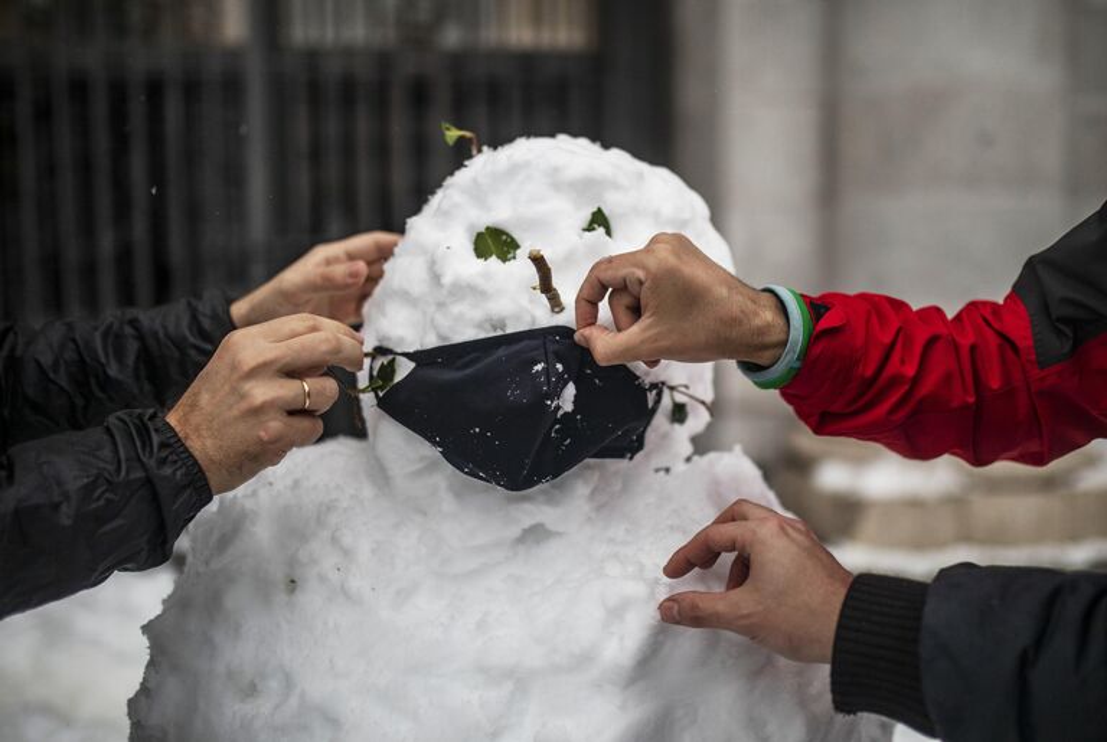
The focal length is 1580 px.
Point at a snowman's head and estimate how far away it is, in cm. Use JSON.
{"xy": [548, 225], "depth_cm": 106.2}
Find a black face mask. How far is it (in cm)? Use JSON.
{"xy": [519, 407], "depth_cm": 102.1}
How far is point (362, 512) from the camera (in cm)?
109.8
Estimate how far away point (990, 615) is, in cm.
91.7
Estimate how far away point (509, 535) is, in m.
1.06
